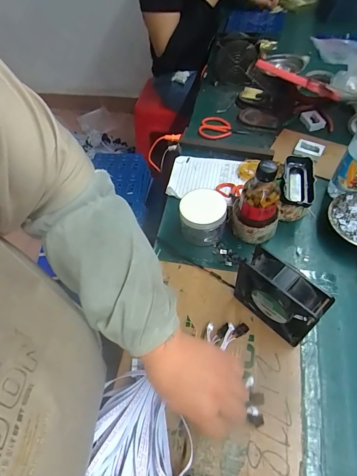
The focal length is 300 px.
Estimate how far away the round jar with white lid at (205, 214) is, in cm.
55.8
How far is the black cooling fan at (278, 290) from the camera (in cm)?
43.8
